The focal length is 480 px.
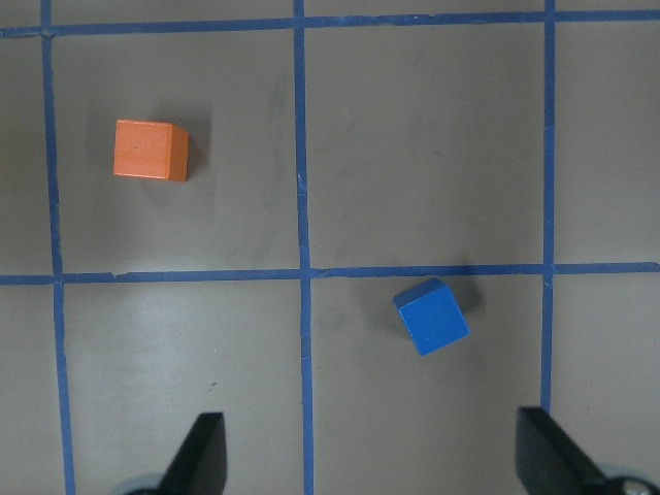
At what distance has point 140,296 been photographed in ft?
1.561

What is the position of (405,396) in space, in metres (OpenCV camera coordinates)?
(0.074, 0.150, 0.482)

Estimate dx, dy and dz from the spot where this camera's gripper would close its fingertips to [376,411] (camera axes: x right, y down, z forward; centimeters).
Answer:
(3.3, 10.8, 32.3)

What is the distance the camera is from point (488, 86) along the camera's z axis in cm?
45.6

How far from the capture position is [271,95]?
18.07 inches

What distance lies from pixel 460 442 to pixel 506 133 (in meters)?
0.310

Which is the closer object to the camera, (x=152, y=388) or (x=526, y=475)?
(x=526, y=475)

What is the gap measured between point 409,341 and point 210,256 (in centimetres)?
21.4

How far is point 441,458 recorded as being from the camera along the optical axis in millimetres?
486

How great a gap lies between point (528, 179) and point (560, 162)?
35 millimetres

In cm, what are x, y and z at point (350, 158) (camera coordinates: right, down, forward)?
(1.7, -8.6, 46.3)

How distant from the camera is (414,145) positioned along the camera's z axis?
1.514 feet

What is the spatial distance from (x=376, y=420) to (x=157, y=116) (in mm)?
370

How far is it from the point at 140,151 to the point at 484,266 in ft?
1.101

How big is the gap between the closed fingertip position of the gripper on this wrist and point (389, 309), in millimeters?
318

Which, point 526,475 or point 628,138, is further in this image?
point 628,138

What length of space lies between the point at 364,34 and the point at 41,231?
1.206 feet

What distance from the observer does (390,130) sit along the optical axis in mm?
461

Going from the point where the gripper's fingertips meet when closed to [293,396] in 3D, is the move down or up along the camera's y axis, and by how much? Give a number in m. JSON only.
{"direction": "down", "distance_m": 0.092}

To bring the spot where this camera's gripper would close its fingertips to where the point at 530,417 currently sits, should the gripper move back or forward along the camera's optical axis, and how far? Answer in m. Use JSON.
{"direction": "back", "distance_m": 0.024}

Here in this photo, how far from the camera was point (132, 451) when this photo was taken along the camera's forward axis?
1.604 ft

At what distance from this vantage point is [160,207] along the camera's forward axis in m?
0.469

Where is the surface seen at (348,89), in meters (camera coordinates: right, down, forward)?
(0.015, -0.151, 0.458)

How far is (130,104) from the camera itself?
461 mm

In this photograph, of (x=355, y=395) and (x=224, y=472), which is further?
(x=355, y=395)
